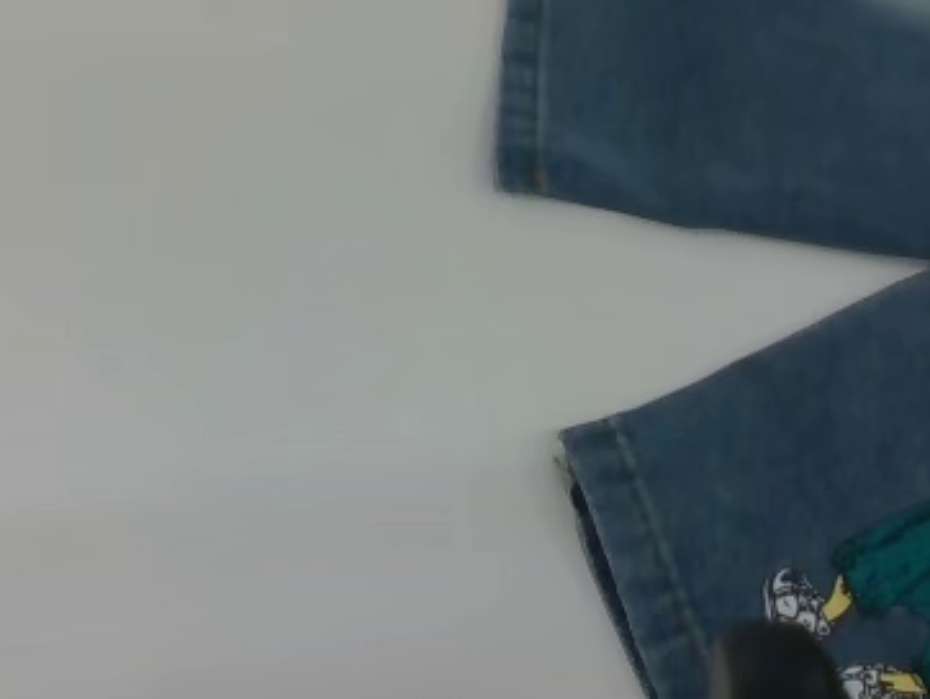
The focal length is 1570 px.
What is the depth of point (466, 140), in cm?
59.2
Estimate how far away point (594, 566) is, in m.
0.48
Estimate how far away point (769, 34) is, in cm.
60.5
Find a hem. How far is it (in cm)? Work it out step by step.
Pixel: (666, 643)
Edges: (613, 618), (682, 590)
Size in the image = √((682 − 613)² + (618 − 590)²) = 74 px
Physical size ≈ 2.2 cm
Depth = focal length × physical size / size in the image = 1570 × 2.2 / 74 = 46.7 cm
